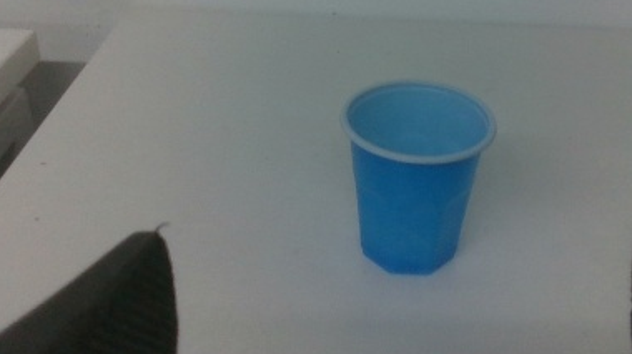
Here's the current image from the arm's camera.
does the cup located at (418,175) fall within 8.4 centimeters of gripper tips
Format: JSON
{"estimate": false}

